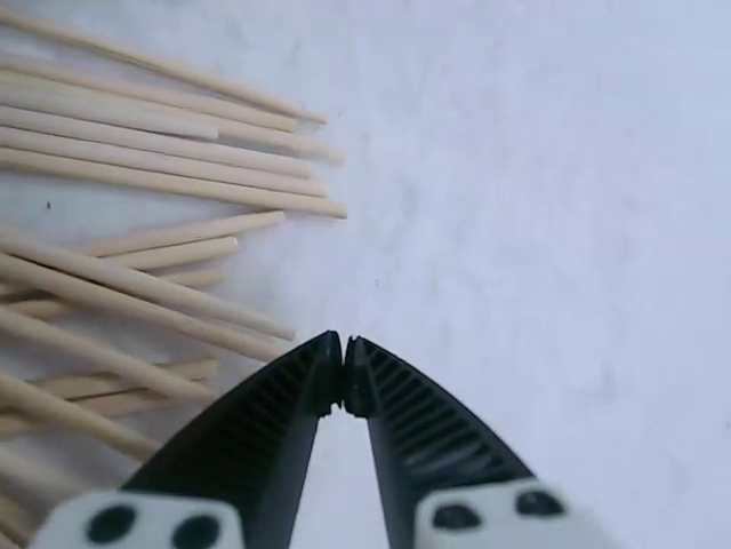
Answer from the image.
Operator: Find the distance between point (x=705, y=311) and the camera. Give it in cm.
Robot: 20cm
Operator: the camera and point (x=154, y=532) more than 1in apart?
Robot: yes
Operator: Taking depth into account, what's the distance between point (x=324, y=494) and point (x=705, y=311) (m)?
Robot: 0.16m
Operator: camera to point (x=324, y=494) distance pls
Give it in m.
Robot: 0.15m
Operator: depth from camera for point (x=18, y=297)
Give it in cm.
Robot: 13cm
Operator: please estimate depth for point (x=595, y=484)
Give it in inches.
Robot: 7in
